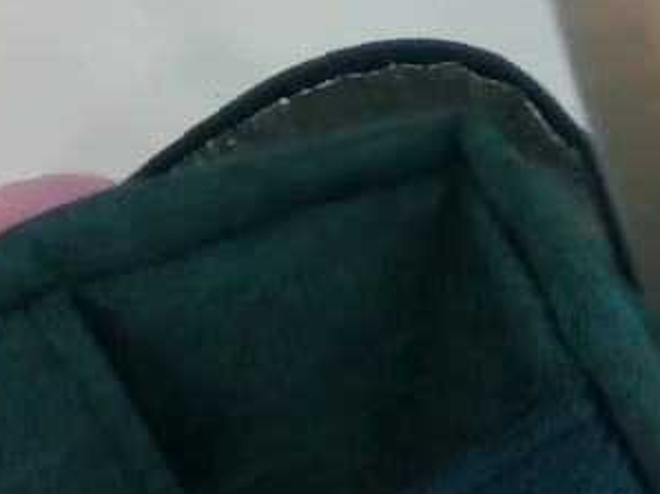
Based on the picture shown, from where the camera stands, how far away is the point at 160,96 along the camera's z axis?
0.451 metres

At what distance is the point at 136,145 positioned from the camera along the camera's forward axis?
0.428 metres

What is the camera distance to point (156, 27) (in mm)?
470

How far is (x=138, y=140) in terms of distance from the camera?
1.410ft

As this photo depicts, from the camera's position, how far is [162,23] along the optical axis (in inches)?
18.71

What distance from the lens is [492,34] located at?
26.61 inches

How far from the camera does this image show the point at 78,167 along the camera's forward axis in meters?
0.402
